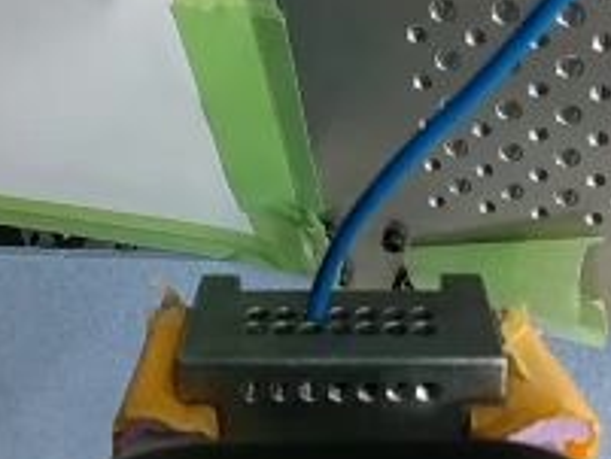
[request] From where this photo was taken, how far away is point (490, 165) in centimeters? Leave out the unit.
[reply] 34.2
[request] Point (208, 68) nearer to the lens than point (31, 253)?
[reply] yes
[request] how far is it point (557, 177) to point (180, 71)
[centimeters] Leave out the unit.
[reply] 15.1
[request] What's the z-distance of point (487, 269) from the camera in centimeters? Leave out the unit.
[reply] 37.6
